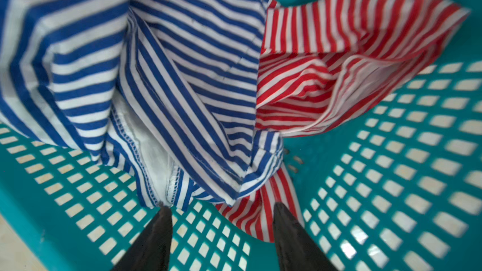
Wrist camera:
Tell me if the gripper is on the right or left side of the teal basket at (396, 178) as shown in the photo.
Answer:
left
Direction in the image for moving the cloth at (345, 46) to the teal basket at (396, 178)? Answer up or down.
Answer:
down
Would the cloth at (345, 46) have to shift to the right or to the left to be centred horizontally in the shot?
Answer:
left
Would the gripper fingertips undershoot the cloth at (345, 46) given a forward move of 5cm? True or false?
Answer:
true
